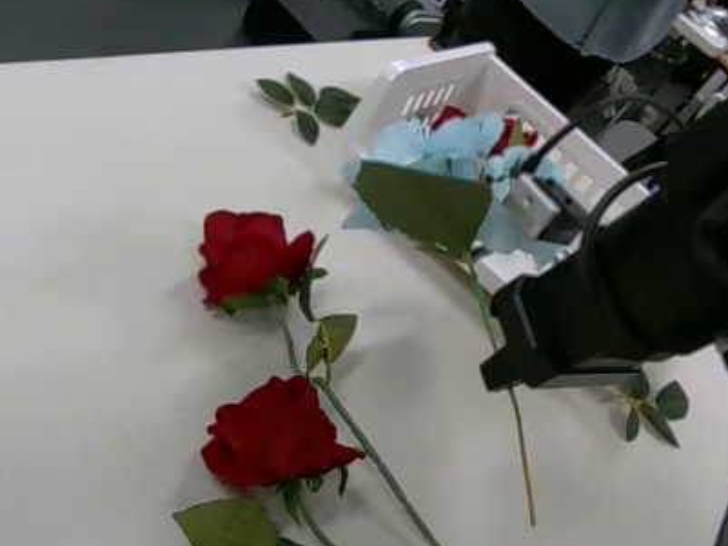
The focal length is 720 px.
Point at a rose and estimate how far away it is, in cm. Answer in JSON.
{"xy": [273, 432], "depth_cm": 42.9}
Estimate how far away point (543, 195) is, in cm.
44.0
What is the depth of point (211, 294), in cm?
52.8
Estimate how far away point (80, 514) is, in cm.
39.5
